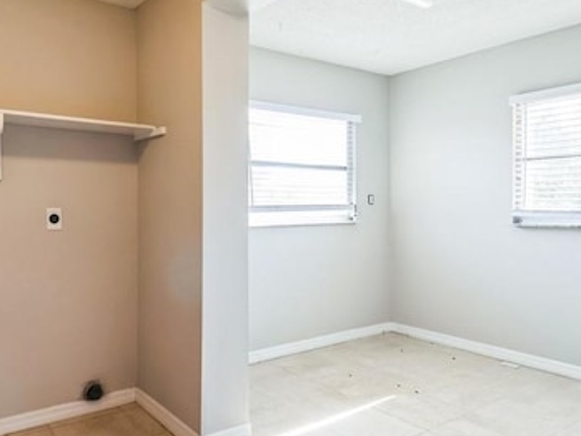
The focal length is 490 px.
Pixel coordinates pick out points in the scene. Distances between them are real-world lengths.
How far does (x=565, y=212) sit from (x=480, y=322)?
1.10 metres

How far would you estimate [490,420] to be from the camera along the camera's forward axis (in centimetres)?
295

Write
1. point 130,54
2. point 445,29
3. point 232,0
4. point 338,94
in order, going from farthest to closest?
point 338,94
point 445,29
point 130,54
point 232,0

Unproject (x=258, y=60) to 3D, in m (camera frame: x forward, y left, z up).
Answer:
(3.83, 0.26, 1.23)

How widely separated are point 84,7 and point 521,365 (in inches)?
156

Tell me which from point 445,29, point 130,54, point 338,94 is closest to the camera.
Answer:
point 130,54

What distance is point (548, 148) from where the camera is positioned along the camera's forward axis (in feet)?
12.6

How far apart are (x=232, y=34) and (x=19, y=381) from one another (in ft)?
7.14

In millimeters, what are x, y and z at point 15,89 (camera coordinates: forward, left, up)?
(2524, 1496, 701)

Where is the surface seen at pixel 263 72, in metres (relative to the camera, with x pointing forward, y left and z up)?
(3.86, 0.22, 1.15)

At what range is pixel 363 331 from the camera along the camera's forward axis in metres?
4.64

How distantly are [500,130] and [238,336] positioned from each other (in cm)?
279

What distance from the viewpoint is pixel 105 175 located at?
111 inches

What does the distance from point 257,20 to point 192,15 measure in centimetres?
96

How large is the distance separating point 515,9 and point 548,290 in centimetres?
200

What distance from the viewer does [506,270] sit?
13.3 ft

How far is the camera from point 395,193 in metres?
4.84

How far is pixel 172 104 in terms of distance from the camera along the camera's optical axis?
2.61 m

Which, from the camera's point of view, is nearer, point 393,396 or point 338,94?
point 393,396

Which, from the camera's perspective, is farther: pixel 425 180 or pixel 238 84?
pixel 425 180

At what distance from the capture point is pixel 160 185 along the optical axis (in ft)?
8.92

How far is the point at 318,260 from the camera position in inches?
168

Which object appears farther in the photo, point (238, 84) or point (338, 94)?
point (338, 94)
